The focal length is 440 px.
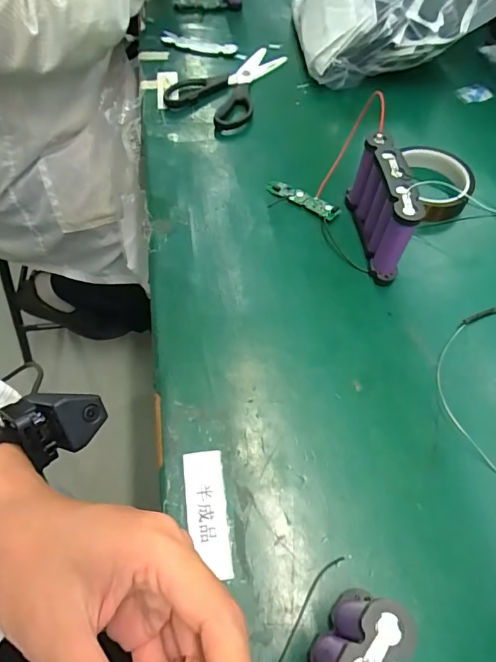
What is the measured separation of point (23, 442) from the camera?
0.855 feet

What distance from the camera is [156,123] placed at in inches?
21.16

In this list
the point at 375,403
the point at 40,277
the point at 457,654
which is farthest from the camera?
the point at 40,277

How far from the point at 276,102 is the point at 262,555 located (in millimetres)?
547

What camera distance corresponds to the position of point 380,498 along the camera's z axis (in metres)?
0.30

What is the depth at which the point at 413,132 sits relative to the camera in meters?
0.59

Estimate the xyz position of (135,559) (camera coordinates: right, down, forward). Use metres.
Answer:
(-0.045, 0.093, 0.177)

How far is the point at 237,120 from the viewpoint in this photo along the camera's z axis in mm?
523

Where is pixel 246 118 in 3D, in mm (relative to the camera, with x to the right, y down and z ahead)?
(-2, -255, 526)

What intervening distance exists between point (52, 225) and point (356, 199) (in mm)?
560

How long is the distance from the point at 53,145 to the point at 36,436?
0.59 m

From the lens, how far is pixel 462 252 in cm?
45.1

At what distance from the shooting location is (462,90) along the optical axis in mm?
572

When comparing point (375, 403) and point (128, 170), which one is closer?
point (375, 403)

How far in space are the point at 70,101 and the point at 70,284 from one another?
0.38m

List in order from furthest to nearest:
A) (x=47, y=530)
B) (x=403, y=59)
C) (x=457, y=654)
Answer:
(x=403, y=59) > (x=457, y=654) > (x=47, y=530)

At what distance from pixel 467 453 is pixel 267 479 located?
15.1 centimetres

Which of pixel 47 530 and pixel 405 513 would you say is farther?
pixel 405 513

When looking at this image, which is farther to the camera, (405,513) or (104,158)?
(104,158)

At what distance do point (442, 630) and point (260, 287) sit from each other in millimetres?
279

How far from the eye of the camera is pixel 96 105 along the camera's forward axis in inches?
25.99

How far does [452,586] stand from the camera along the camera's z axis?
27.6 cm

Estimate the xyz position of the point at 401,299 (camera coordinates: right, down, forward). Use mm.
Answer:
(139, -29, 399)
